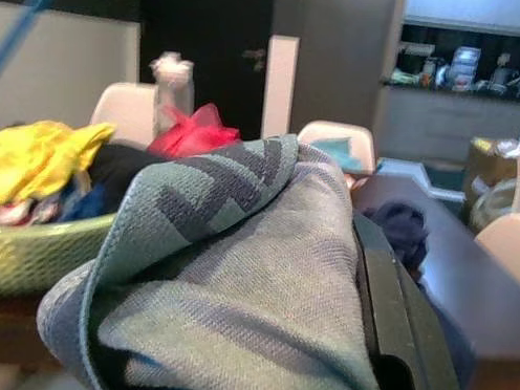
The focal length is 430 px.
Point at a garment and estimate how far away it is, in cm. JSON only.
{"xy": [221, 280], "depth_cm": 7.1}
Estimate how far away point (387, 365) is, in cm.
6.5
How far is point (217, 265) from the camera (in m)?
0.07
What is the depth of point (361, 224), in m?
0.11
